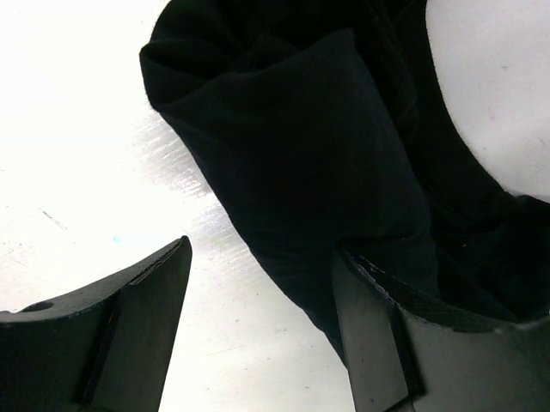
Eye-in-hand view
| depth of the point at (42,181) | 0.165m |
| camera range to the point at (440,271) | 0.183m |
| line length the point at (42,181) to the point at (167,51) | 0.100m |
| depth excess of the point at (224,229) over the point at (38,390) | 0.123m |
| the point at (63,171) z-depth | 0.162m |
